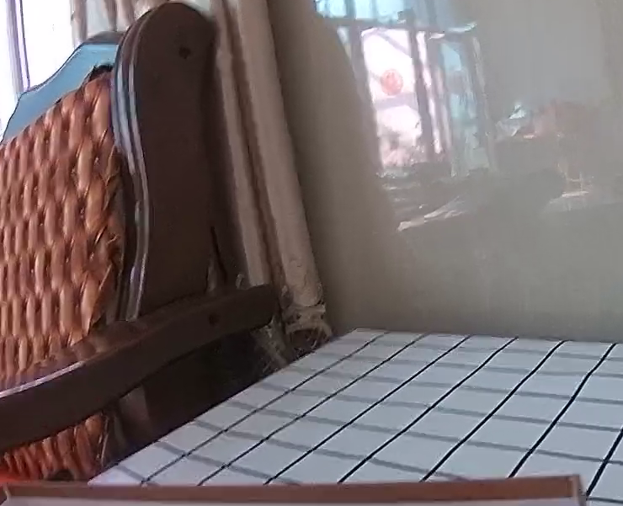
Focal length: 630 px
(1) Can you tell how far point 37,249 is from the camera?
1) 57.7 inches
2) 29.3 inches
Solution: 2
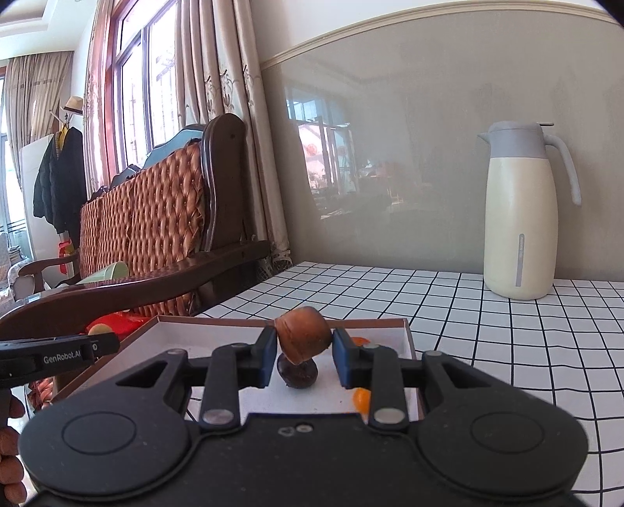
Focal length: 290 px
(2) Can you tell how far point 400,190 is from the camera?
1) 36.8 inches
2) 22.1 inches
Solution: 2
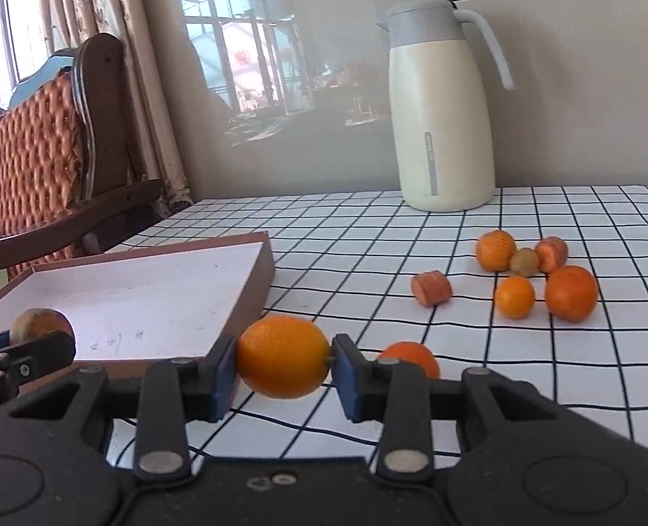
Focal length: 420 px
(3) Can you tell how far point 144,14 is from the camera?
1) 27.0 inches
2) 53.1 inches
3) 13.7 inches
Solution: 1
